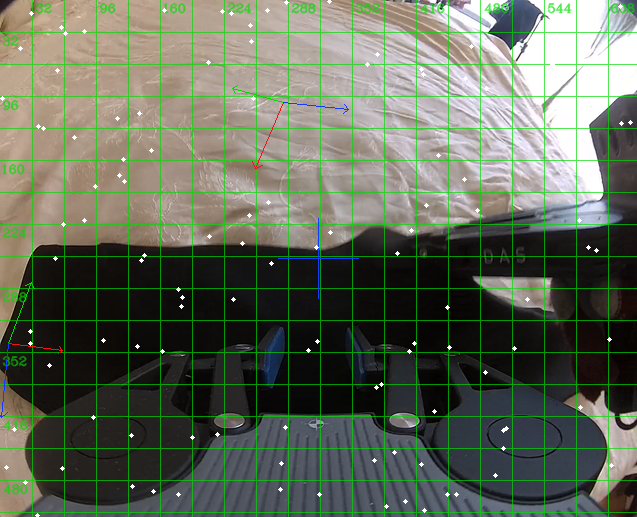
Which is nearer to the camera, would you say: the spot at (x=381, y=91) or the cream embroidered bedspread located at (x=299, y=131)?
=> the cream embroidered bedspread located at (x=299, y=131)
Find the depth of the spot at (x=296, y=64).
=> roughly 42.2 cm
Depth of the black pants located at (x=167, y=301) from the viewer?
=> roughly 19.4 cm
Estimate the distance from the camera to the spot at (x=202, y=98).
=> roughly 31.9 cm
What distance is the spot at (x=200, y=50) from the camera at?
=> roughly 39.0 cm
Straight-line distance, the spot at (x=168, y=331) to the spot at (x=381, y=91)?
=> roughly 47.9 cm
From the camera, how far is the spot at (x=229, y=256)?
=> roughly 22.7 cm
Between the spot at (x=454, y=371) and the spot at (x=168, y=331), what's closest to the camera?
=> the spot at (x=454, y=371)
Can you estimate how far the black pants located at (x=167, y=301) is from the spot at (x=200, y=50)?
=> roughly 46.2 cm
